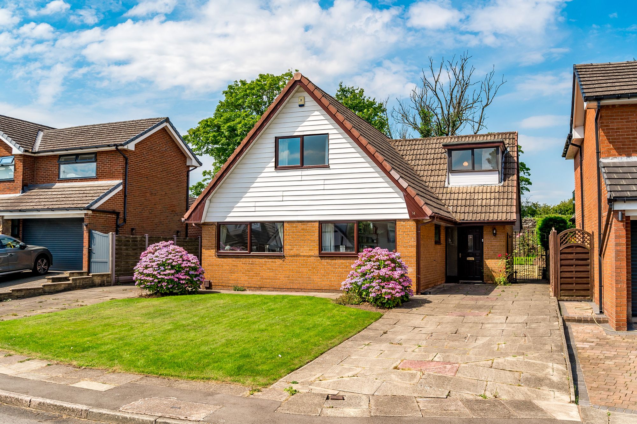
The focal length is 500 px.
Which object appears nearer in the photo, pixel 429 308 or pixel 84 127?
pixel 429 308

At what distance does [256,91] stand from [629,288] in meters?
30.3

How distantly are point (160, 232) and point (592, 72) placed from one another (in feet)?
63.6

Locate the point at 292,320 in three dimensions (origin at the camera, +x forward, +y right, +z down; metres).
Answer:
(11.61, -0.59, 2.52)

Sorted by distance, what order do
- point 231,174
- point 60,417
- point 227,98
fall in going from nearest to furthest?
point 60,417 < point 231,174 < point 227,98

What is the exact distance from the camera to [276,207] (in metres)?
17.6

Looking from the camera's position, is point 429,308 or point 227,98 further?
point 227,98

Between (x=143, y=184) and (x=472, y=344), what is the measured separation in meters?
18.3

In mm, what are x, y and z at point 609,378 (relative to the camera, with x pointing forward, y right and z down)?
(7777, 4522, 2587)

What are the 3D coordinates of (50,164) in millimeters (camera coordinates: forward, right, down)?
(23828, -12778, -2283)

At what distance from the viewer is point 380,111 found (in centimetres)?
3984

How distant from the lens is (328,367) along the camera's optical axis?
829 cm

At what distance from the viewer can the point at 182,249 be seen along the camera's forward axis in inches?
661

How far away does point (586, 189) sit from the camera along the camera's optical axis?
52.8ft

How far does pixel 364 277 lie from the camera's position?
545 inches

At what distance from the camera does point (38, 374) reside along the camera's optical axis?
8328mm

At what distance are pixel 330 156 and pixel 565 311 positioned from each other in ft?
28.0

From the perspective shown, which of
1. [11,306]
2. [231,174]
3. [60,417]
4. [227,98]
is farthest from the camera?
[227,98]

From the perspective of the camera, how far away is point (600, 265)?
41.2 feet

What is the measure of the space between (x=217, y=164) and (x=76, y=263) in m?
17.3

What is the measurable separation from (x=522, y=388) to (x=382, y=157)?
10.3 metres

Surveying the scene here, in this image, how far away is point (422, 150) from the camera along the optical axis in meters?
22.9

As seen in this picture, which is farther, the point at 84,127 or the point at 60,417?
the point at 84,127
